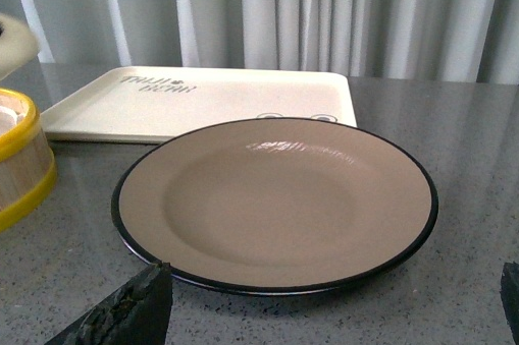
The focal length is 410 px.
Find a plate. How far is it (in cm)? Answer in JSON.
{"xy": [255, 206], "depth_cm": 32.4}
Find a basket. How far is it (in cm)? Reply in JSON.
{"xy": [12, 170], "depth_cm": 31.5}
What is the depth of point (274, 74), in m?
0.665
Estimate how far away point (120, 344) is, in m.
0.075
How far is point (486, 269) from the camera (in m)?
0.287
